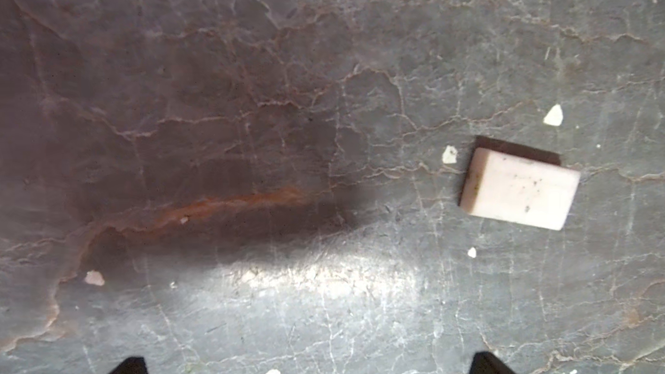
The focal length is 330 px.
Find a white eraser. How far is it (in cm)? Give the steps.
Location: (515, 189)
Edge pixels: (467, 178), (571, 203)
Apparent size = sqrt((571 - 467)^2 + (203 - 178)^2) = 107 px
Physical size ≈ 4.6 cm
Depth = focal length * physical size / apparent size = 330 * 4.6 / 107 = 14.2 cm
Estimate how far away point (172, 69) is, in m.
0.11
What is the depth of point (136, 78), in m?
0.11
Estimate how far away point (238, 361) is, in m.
0.14
